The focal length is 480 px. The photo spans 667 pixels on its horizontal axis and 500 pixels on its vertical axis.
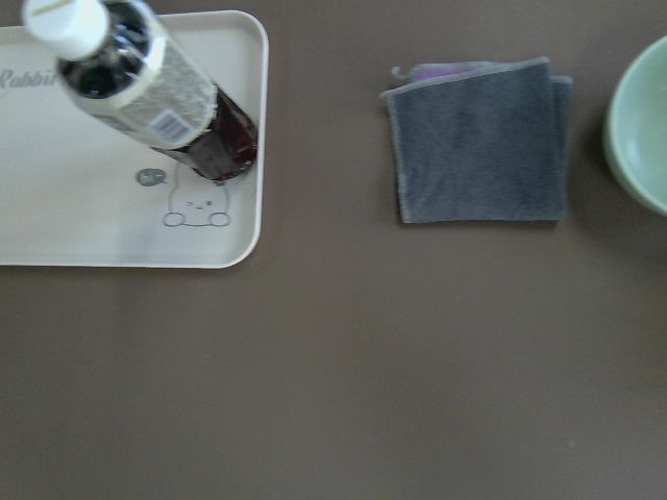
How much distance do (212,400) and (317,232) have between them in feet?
0.541

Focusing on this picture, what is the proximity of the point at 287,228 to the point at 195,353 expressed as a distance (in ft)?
0.430

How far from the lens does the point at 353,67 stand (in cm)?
40.5

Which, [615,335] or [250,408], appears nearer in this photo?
[615,335]

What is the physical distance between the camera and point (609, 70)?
0.377 metres

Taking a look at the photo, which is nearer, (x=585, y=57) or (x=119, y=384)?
(x=585, y=57)

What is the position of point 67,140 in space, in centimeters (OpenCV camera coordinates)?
(-24.2, -9.8, 43.6)

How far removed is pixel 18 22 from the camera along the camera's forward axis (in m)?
0.456

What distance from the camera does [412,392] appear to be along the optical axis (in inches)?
14.92

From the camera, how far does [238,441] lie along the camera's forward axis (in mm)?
395

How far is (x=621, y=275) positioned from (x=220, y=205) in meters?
0.323

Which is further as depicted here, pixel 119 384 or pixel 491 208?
pixel 119 384

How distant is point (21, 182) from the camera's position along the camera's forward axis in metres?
0.439

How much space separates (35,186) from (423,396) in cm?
38.6

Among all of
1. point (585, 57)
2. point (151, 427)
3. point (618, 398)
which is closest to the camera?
point (618, 398)

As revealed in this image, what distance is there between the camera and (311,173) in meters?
0.402

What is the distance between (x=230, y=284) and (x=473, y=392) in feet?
0.701

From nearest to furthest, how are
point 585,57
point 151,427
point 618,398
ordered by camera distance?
point 618,398 → point 585,57 → point 151,427

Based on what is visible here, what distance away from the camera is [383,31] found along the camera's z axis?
0.404m

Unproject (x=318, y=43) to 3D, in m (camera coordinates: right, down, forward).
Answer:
(-0.014, -0.175, 0.410)

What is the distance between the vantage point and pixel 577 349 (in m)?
0.363

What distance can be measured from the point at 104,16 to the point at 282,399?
293 millimetres

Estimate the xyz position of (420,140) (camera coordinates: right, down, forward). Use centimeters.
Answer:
(6.9, -8.7, 38.6)
